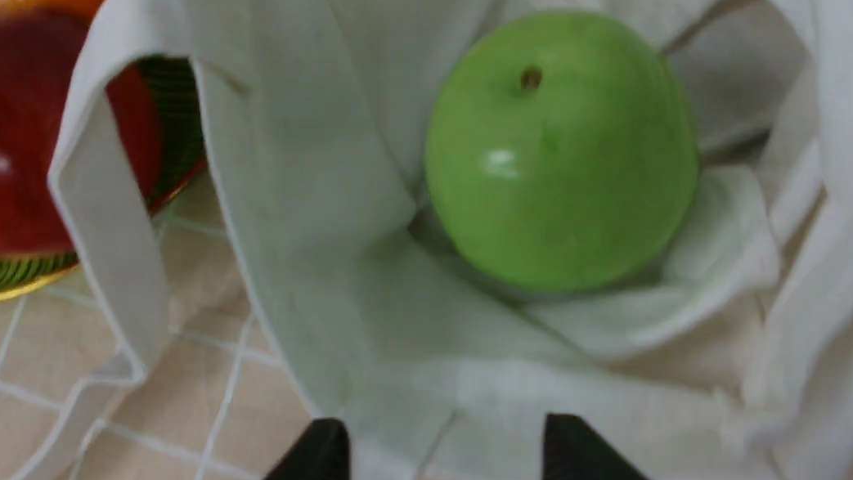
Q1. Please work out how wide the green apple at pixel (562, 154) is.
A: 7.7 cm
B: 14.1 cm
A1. A

